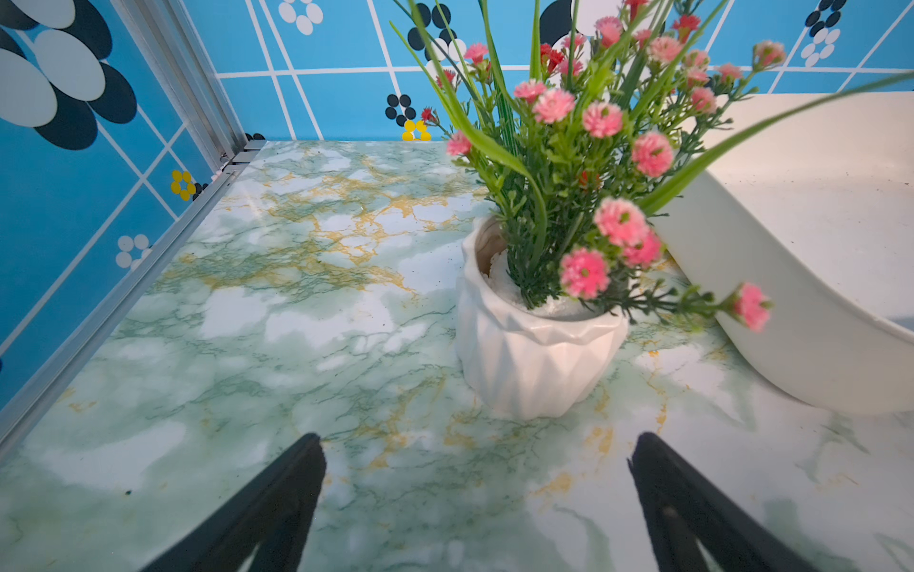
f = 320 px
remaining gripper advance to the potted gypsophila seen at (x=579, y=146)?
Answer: 3.1 centimetres
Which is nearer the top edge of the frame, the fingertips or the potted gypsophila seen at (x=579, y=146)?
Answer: the potted gypsophila seen at (x=579, y=146)
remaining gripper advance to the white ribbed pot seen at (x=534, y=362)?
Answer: 4.6 centimetres
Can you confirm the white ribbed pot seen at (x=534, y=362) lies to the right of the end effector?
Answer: yes
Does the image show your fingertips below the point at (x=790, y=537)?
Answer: no
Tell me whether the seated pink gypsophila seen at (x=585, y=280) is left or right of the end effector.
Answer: right
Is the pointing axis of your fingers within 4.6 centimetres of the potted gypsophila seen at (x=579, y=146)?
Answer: no
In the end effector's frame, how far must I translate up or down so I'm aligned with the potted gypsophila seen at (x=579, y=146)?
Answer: up by 7.6 centimetres
